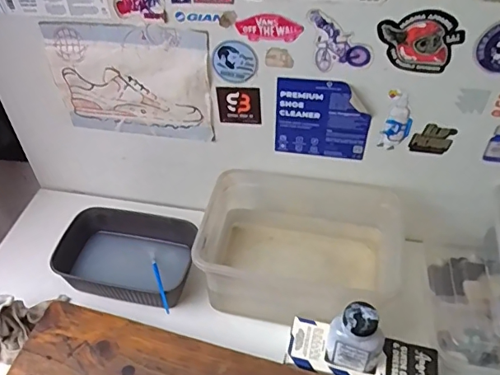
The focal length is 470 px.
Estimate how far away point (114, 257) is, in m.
0.565
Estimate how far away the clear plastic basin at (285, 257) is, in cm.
54.1
